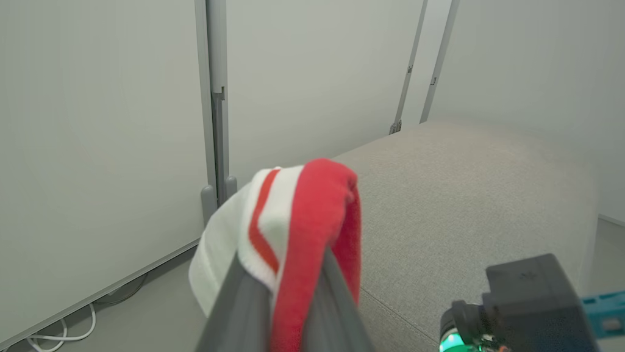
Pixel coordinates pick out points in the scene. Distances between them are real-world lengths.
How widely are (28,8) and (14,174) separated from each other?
0.266 meters

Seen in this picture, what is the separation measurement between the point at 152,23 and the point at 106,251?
1.617 feet

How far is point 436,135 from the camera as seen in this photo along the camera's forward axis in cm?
93.2

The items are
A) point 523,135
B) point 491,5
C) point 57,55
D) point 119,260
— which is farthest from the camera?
point 491,5

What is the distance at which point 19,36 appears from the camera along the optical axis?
15.59 inches

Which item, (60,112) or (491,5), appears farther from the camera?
(491,5)

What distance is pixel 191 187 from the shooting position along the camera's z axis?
75.1 cm

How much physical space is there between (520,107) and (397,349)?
121.8 centimetres

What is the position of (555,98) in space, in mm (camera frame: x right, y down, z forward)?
(903, -288, 1138)

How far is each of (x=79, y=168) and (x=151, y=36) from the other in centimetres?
28.9

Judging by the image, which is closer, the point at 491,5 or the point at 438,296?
the point at 438,296

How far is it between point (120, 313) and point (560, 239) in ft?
3.083

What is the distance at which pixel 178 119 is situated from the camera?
65.4 cm

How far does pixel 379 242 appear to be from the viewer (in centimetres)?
47.1

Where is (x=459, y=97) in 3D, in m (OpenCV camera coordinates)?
(0.656, -0.352, 1.370)

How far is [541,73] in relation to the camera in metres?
1.140

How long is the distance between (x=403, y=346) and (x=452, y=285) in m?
0.104

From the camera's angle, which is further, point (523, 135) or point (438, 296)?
point (523, 135)

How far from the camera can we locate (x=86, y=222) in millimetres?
570

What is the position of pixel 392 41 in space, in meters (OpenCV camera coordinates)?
(0.329, -0.551, 1.236)

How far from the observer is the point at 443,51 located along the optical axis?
4.451 ft

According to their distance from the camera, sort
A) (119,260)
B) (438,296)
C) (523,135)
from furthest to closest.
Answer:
(523,135) > (119,260) > (438,296)

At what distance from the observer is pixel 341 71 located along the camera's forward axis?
1053 millimetres
